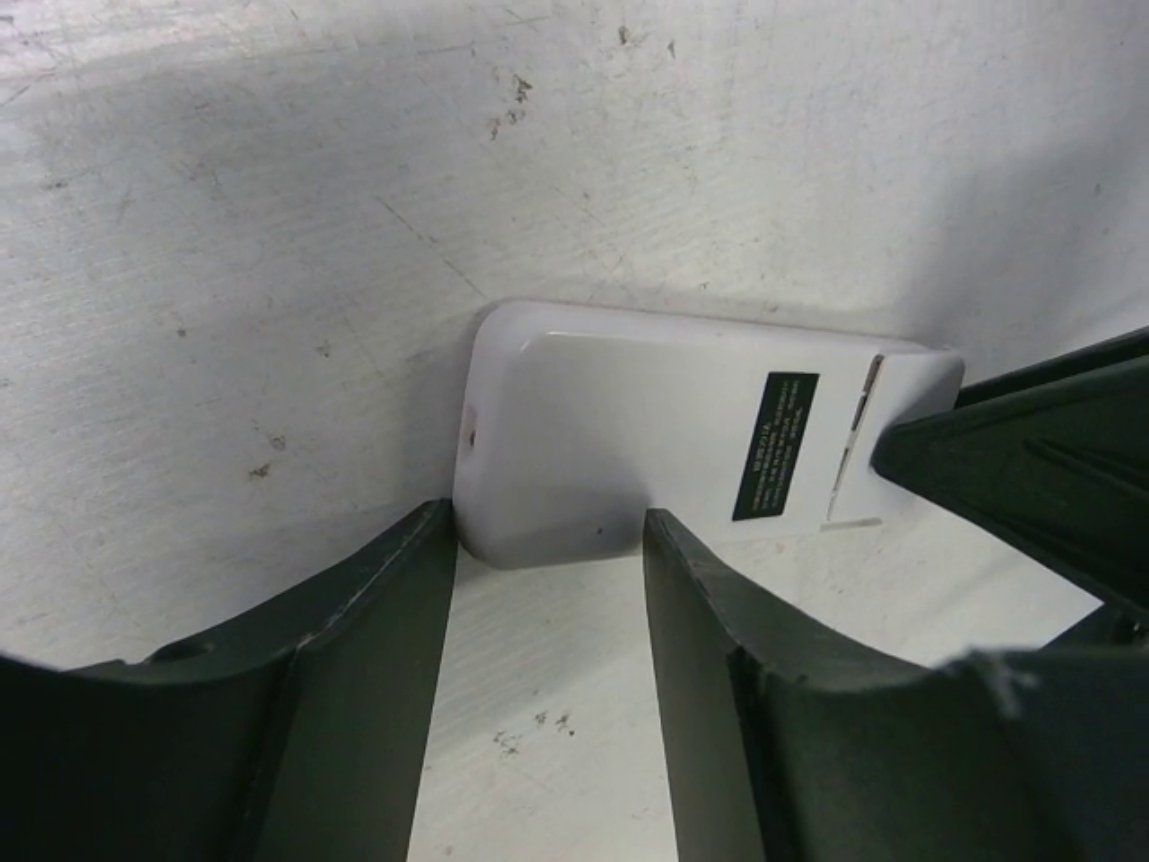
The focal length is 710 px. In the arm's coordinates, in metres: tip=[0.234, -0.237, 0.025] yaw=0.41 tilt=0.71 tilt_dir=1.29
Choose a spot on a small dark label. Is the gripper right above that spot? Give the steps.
Small dark label: pixel (783, 412)
Spot straight below the gripper: (547, 520)
Gap right in the picture ≈ 0.056 m
Gap up in the picture ≈ 0.017 m
Picture right, in the arm's axes = (cos(yaw), sin(yaw)) = (cos(0.41), sin(0.41)) = (0.917, 0.399)
Picture up, in the arm's axes = (-sin(yaw), cos(yaw)) = (-0.399, 0.917)
Move = gap right * picture right + gap up * picture up = 0.056 * (0.917, 0.399) + 0.017 * (-0.399, 0.917) = (0.045, 0.038) m
Goal = tip + move = (0.234, -0.237) + (0.045, 0.038) = (0.279, -0.199) m
Distance to move = sqrt(0.045^2 + 0.038^2) = 0.059 m
Lined up (within 0.02 m)? 0.059 >= 0.02, so no
